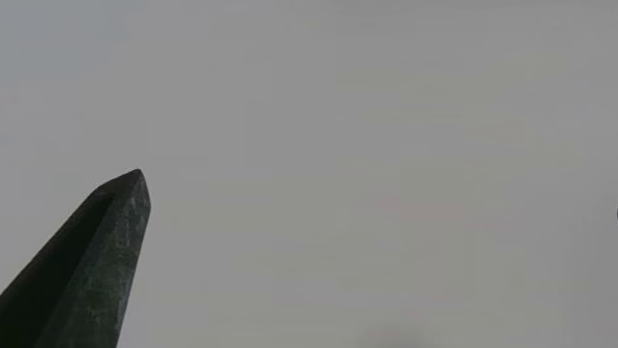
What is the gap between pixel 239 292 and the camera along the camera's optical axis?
0.22 m

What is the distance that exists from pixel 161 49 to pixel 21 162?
10.0 cm

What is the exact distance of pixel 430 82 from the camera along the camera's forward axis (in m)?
0.30

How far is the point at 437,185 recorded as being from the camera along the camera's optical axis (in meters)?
0.25

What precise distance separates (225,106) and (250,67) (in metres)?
0.03

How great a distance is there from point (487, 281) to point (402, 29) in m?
0.17

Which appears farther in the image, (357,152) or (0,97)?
(0,97)

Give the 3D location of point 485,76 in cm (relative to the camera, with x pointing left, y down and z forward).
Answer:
(-8.4, -4.6, 30.3)

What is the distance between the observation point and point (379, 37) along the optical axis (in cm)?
34.0

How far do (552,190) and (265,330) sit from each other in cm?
12.3

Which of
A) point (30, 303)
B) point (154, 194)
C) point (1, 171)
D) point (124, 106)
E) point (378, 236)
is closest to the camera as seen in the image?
point (30, 303)

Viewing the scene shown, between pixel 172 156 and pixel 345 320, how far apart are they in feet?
0.38

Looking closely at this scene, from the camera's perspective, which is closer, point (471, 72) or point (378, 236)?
point (378, 236)

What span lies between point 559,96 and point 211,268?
0.569 ft

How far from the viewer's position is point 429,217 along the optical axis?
24.0cm

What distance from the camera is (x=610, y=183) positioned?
244 mm

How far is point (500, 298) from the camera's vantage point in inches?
8.24

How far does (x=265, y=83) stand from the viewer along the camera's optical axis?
1.042ft

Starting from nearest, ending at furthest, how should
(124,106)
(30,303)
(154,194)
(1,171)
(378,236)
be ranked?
(30,303), (378,236), (154,194), (1,171), (124,106)

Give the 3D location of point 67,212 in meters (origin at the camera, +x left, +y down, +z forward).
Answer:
(0.098, 0.016, 0.263)

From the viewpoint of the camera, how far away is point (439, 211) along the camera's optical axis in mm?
242

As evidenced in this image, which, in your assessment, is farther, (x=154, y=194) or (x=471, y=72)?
(x=471, y=72)

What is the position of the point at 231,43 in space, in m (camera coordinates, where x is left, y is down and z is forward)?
(0.041, -0.069, 0.350)
